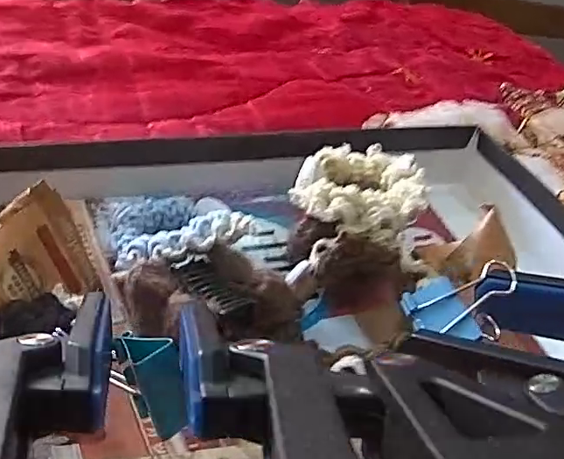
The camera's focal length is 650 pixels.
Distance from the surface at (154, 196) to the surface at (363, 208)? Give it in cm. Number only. 10.9
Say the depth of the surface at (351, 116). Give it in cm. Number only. 45.0
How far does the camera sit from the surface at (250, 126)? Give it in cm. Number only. 40.9
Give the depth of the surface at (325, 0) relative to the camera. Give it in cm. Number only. 153.1
